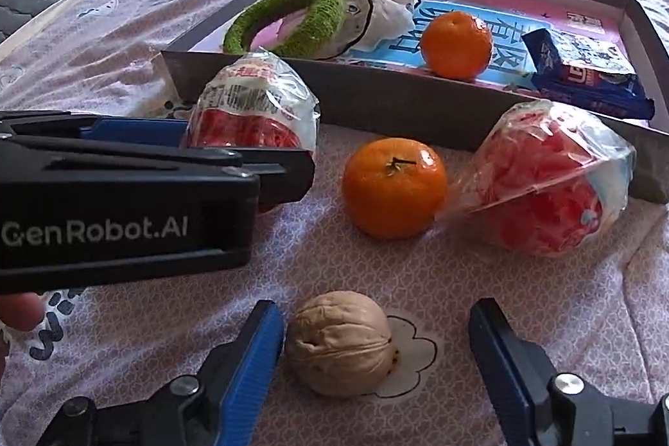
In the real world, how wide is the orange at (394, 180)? 0.037 meters.
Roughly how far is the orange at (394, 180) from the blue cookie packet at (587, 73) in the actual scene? 0.118 meters.
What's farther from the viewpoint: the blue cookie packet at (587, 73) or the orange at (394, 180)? The blue cookie packet.
